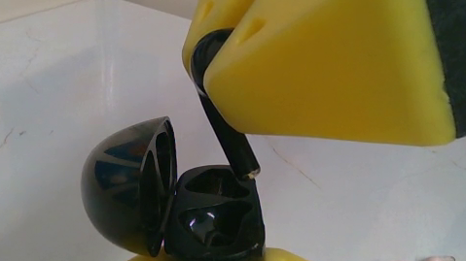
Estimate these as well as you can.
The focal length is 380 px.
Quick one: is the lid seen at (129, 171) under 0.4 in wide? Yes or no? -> No.
